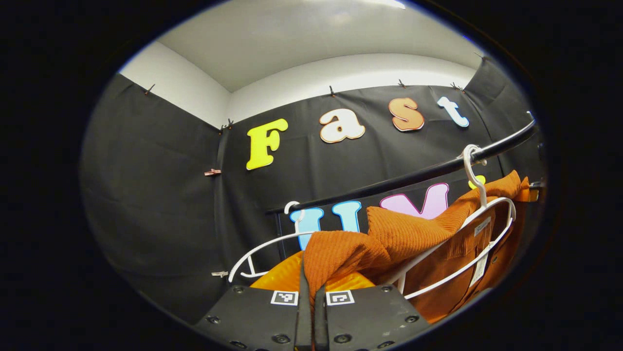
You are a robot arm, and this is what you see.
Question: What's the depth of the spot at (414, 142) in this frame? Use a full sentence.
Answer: From the lens, the spot at (414, 142) is about 62.1 centimetres away.

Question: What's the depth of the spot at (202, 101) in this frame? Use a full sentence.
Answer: From the lens, the spot at (202, 101) is about 129.2 centimetres away.

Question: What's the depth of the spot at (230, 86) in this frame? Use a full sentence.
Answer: From the lens, the spot at (230, 86) is about 170.1 centimetres away.

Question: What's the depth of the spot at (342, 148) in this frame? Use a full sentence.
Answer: From the lens, the spot at (342, 148) is about 71.2 centimetres away.

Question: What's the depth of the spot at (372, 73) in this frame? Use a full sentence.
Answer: From the lens, the spot at (372, 73) is about 121.9 centimetres away.

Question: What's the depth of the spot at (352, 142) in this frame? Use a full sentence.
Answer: From the lens, the spot at (352, 142) is about 70.9 centimetres away.

